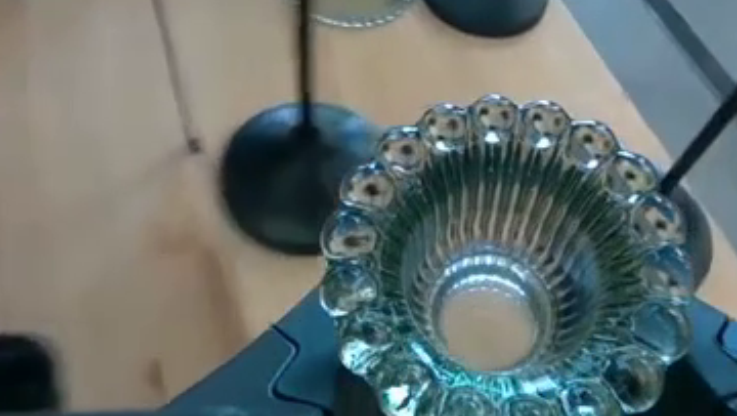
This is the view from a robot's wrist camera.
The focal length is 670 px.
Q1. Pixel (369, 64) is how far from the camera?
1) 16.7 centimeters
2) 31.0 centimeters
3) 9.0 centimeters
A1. 2

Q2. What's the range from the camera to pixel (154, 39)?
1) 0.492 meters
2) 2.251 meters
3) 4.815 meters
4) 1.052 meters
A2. 1

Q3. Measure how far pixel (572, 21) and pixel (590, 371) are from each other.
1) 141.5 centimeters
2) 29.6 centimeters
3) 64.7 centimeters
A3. 2

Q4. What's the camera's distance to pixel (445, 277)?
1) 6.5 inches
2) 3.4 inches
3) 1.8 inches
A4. 2

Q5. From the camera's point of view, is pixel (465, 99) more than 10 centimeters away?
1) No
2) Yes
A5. 2

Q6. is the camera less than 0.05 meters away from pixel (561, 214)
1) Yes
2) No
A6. 2

